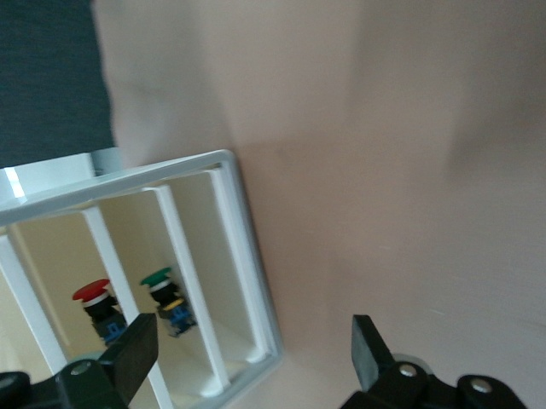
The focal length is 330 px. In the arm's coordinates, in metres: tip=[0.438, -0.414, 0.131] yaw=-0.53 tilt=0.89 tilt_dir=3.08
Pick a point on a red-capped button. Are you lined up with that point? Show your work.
Red-capped button: at (98, 308)
Going straight down, the gripper lands at: (396, 235)
Offset right in the image ≈ -0.243 m
Offset up in the image ≈ -0.124 m
Image right, in the arm's axes = (cos(yaw), sin(yaw)) = (cos(-0.53), sin(-0.53)) = (0.863, -0.506)
Image up, in the arm's axes = (-sin(yaw), cos(yaw)) = (0.506, 0.863)
Move = offset right × image right + offset up × image up = -0.243 × (0.863, -0.506) + (-0.124) × (0.506, 0.863) = (-0.272, 0.016) m
New position = tip + move = (0.438, -0.414) + (-0.272, 0.016) = (0.166, -0.398) m
Distance to move = √((-0.272)² + 0.016²) = 0.272 m
Lined up (within 0.02 m)? 0.272 ≥ 0.02, so no
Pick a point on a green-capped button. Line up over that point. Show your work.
Green-capped button: at (165, 300)
Going straight down, the gripper lands at: (396, 235)
Offset right in the image ≈ -0.222 m
Offset up in the image ≈ -0.139 m
Image right, in the arm's axes = (cos(yaw), sin(yaw)) = (cos(-0.53), sin(-0.53)) = (0.863, -0.506)
Image up, in the arm's axes = (-sin(yaw), cos(yaw)) = (0.506, 0.863)
Move = offset right × image right + offset up × image up = -0.222 × (0.863, -0.506) + (-0.139) × (0.506, 0.863) = (-0.262, -0.008) m
New position = tip + move = (0.438, -0.414) + (-0.262, -0.008) = (0.176, -0.422) m
Distance to move = √((-0.262)² + (-0.008)²) = 0.262 m
Lined up before moving (within 0.02 m)? 0.262 ≥ 0.02, so no
